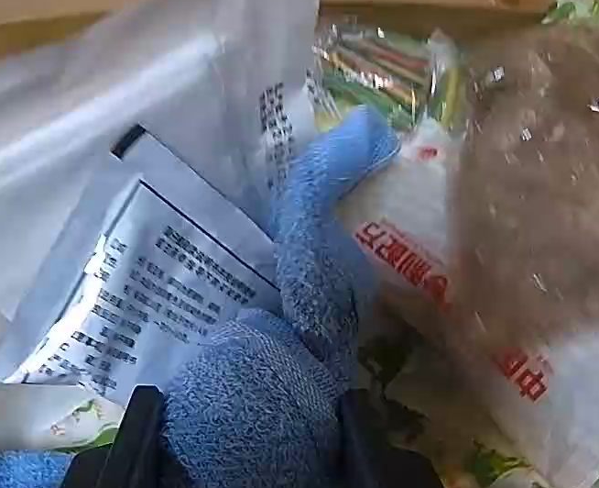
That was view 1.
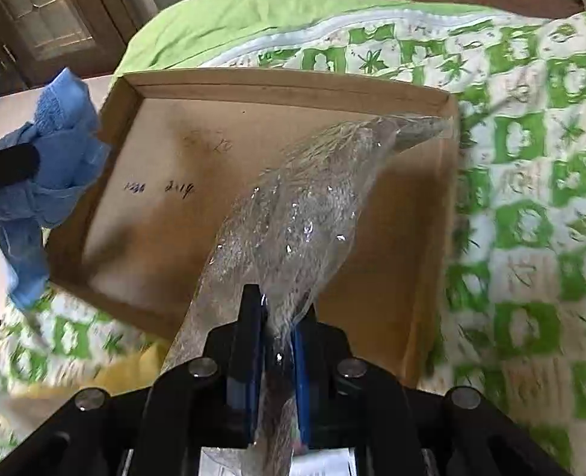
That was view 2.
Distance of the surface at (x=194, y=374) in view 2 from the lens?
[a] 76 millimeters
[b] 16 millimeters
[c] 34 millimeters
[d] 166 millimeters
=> a
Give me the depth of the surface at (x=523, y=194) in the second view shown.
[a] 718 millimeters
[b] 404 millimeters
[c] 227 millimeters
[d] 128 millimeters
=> c
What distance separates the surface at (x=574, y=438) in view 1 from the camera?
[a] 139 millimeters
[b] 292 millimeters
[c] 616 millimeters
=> a
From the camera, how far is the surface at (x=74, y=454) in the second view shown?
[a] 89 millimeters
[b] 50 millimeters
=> b
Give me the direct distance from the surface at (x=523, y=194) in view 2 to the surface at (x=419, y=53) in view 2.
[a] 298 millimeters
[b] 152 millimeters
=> b
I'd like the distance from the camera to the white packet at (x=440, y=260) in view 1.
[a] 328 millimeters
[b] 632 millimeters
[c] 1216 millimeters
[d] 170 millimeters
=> d
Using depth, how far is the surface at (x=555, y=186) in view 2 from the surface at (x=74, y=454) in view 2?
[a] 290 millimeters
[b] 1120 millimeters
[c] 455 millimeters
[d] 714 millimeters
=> a
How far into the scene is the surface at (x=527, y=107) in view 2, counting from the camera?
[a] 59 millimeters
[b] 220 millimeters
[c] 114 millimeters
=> b
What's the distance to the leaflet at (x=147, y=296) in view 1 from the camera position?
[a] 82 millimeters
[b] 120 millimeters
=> b
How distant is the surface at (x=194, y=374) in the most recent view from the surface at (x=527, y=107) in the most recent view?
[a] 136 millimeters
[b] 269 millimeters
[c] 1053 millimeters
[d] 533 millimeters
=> b
